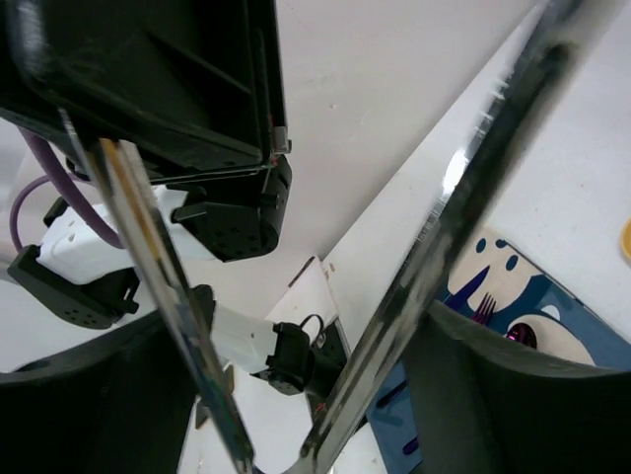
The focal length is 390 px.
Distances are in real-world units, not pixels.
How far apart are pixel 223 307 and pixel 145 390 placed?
1.410 feet

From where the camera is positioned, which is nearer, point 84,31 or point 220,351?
point 84,31

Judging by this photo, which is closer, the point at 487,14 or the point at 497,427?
the point at 497,427

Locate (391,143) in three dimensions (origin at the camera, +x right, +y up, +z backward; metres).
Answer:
(0.142, 0.183, -0.744)

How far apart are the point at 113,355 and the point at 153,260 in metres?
0.021

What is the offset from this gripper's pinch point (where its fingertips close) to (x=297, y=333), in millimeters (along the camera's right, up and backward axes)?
(-23, -113, -405)

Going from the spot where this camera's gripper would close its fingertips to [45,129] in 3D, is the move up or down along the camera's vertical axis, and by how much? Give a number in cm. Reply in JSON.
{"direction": "up", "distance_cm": 4.3}

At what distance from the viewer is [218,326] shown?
0.487 meters

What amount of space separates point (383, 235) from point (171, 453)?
612mm

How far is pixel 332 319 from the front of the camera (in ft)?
2.282

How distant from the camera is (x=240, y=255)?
288mm

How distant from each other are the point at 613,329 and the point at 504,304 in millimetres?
107

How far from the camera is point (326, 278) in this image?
30.66 inches

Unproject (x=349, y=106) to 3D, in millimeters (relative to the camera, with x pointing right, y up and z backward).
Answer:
(57, 238, -695)

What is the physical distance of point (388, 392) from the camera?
0.514 m

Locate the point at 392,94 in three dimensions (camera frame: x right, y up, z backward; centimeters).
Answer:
(13.5, 26.0, -69.6)

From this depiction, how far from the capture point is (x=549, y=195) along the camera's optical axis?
45.8cm

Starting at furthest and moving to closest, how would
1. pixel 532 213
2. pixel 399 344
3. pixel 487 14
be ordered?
pixel 487 14
pixel 532 213
pixel 399 344

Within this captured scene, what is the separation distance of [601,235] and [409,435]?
0.303m

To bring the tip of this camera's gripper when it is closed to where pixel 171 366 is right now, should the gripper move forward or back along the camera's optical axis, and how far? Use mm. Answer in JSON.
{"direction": "back", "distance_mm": 43}

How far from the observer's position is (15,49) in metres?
0.060

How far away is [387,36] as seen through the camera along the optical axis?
25.42 inches

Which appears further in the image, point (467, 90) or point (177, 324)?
point (467, 90)

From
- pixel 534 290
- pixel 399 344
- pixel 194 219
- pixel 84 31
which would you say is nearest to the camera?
pixel 84 31

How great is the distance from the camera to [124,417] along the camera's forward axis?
0.267 feet

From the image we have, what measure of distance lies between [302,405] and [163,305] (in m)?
0.626

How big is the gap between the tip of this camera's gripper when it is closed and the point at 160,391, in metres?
0.064
